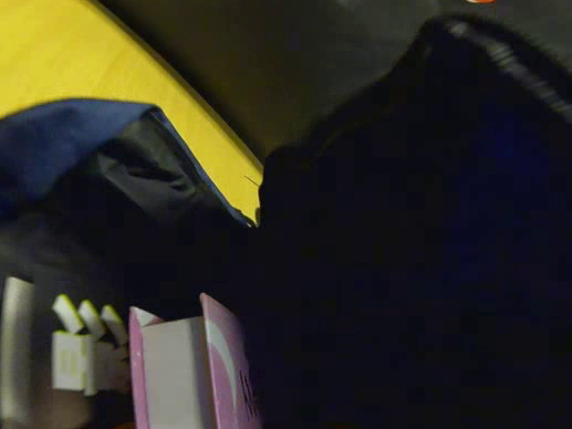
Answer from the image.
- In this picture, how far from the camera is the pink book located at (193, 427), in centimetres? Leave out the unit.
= 7.2
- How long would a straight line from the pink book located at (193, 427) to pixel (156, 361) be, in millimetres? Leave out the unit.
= 24
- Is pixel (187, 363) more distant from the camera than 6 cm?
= Yes.
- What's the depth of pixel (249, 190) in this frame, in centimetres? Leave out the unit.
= 52.0
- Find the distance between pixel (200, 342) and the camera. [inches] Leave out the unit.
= 3.5
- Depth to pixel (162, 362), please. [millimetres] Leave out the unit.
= 85
